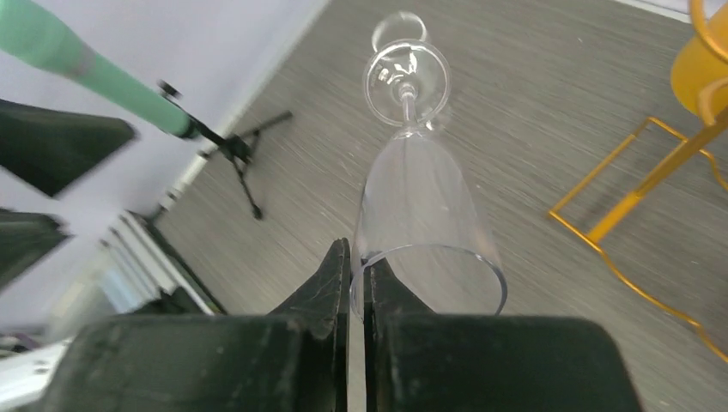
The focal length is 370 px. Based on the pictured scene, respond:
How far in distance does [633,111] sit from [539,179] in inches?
5.62

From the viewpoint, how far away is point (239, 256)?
0.605m

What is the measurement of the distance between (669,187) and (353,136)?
16.49 inches

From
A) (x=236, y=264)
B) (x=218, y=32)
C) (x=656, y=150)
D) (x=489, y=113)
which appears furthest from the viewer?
(x=218, y=32)

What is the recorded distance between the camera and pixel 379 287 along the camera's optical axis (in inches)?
3.69

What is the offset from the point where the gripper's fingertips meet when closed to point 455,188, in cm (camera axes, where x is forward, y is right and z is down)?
(0.2, 4.0, -2.5)

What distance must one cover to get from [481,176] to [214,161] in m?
0.471

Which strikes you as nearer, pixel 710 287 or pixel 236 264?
pixel 710 287

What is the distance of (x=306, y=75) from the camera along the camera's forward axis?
65.9 cm

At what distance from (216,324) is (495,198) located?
0.496 m

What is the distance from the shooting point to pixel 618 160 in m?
0.454

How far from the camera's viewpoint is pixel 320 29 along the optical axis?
678 mm

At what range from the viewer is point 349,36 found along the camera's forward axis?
651 millimetres

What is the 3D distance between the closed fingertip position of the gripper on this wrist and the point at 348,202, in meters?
0.417

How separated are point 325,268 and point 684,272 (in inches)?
18.46

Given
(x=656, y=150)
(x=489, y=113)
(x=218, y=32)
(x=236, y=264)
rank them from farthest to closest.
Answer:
(x=218, y=32)
(x=236, y=264)
(x=489, y=113)
(x=656, y=150)

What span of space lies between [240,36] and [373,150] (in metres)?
0.359

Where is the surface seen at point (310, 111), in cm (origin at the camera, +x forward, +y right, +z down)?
(63.5, -9.6, -16.5)

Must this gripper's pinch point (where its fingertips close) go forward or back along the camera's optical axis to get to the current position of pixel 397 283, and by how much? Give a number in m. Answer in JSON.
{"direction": "back", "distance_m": 0.052}

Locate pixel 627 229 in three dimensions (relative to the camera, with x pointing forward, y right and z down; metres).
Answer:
(0.432, 0.307, 0.026)

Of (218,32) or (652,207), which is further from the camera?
(218,32)

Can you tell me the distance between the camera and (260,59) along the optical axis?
0.721m

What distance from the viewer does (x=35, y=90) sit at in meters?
0.505

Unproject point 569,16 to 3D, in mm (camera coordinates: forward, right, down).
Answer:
(525, 291, -272)

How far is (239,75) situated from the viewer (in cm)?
73.3

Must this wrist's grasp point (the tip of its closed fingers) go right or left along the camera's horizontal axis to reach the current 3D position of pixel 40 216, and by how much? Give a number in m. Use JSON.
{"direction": "left", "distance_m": 0.124}

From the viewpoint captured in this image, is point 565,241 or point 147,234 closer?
point 565,241
